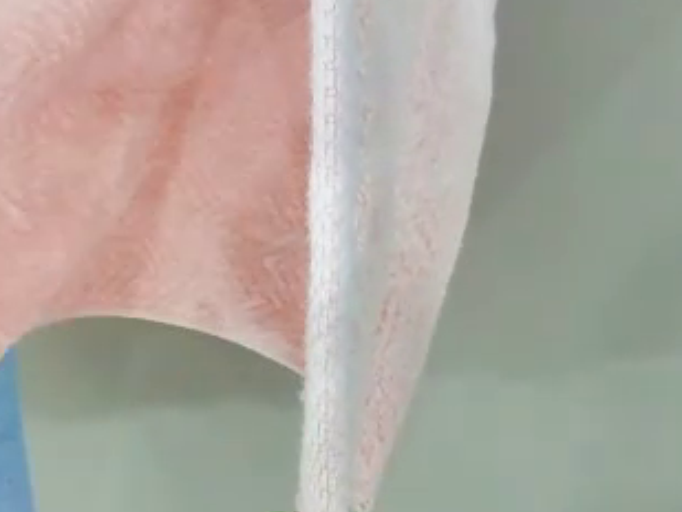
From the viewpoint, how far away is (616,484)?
1.532 ft

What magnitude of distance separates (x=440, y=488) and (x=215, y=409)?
0.161m

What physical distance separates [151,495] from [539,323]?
303mm

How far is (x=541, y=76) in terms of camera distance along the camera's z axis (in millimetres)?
460

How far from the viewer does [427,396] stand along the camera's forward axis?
0.494m

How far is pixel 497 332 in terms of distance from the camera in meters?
0.480

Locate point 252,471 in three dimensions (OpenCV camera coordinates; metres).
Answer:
(-0.060, 0.146, 0.532)

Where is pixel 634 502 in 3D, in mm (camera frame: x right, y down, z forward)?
(186, 151, 464)

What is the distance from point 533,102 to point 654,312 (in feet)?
0.471

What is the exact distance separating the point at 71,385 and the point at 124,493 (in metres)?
0.090

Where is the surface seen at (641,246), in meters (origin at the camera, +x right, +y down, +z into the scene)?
(0.177, -0.009, 0.453)

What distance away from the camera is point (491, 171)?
47.3 centimetres

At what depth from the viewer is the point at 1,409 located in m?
1.647

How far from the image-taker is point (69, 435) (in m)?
0.570

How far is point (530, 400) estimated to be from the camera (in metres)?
0.478

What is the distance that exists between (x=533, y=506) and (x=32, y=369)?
1.237ft

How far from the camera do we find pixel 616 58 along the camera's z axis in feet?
1.468

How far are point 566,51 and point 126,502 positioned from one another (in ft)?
1.427
